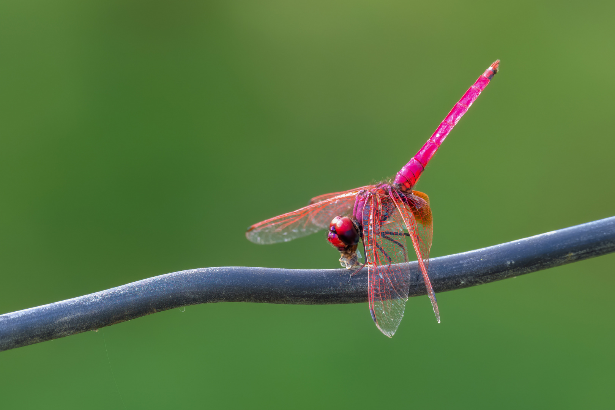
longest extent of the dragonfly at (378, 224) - 0.033 m
